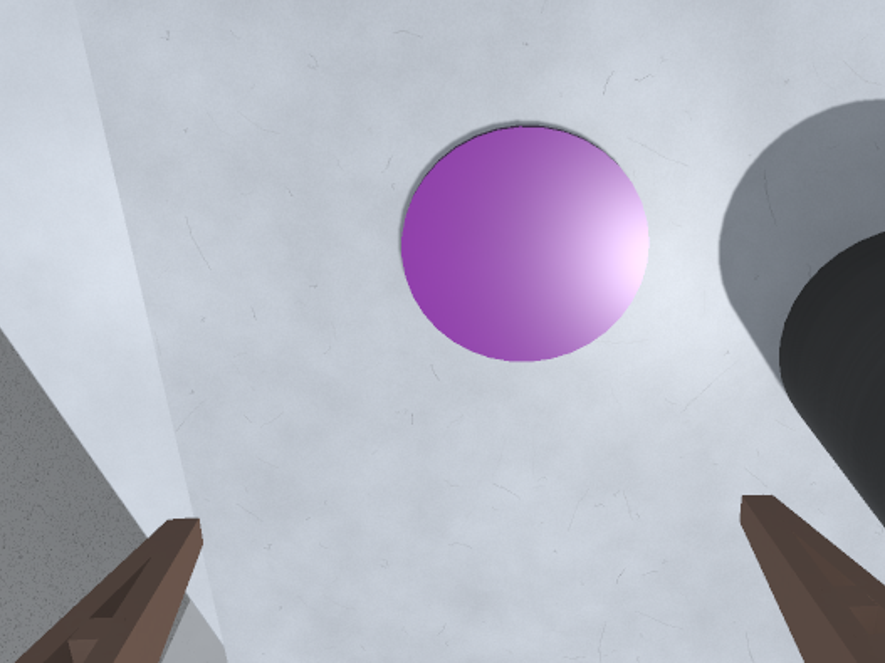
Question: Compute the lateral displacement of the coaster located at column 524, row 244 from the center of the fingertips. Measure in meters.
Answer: 0.022 to the right

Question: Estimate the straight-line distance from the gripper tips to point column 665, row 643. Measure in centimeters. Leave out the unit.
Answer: 27.1

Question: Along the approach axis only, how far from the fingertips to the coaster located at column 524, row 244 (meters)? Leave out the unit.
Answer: 0.168

